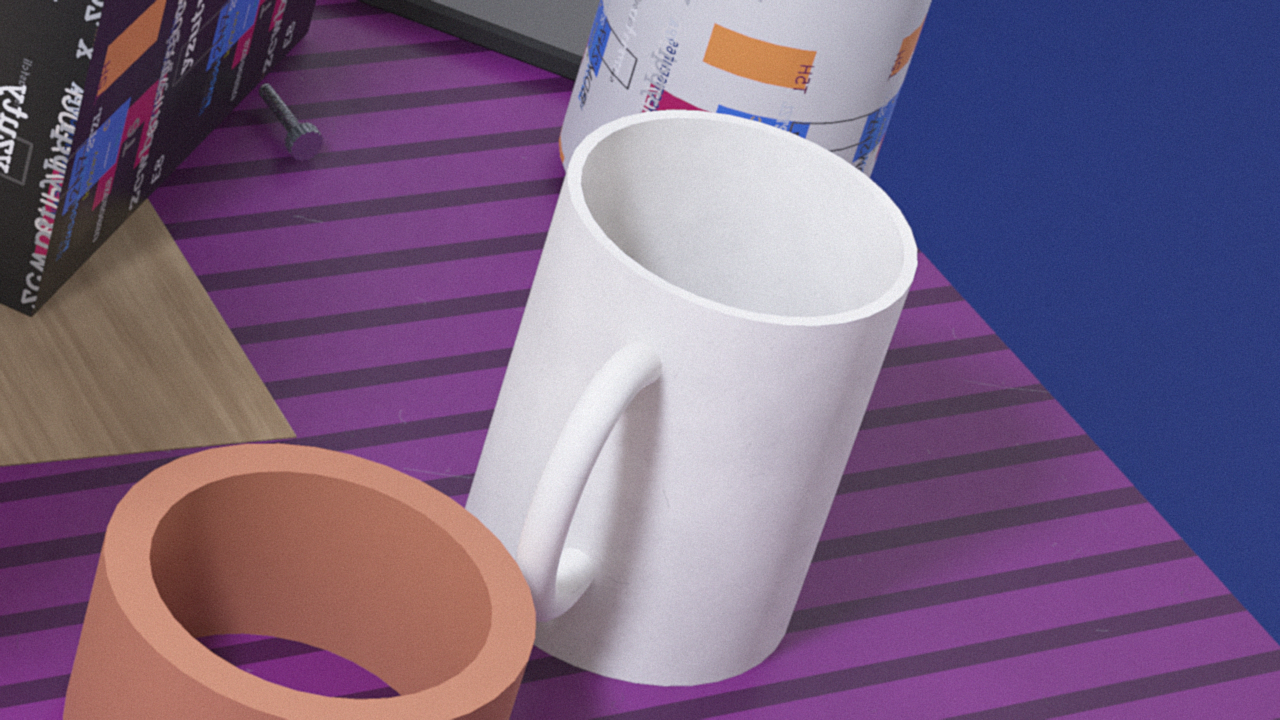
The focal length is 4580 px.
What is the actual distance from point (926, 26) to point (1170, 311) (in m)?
0.320

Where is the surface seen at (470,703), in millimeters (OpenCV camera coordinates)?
(-36, 73, 974)

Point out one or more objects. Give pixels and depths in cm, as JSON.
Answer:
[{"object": "mug", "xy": [683, 401], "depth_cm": 102.6}]

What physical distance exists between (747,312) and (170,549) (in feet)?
0.453

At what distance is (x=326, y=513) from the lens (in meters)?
1.031

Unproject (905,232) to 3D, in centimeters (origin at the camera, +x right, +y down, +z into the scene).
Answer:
(6.1, -2.9, 105.7)

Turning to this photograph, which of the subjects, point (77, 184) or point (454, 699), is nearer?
point (454, 699)

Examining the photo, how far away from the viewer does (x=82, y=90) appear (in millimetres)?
1085

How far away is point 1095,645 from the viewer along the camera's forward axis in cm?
113.1

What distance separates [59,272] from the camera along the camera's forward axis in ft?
3.706

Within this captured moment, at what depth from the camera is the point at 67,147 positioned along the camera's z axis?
43.11 inches

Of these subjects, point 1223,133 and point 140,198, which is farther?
point 1223,133

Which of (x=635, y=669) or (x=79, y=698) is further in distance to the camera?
(x=635, y=669)

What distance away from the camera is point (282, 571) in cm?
104.0

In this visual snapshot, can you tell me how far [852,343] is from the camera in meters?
1.028

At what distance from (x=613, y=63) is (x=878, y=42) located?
71mm

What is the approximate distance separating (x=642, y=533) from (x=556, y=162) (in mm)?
218

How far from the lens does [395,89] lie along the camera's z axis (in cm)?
125.2
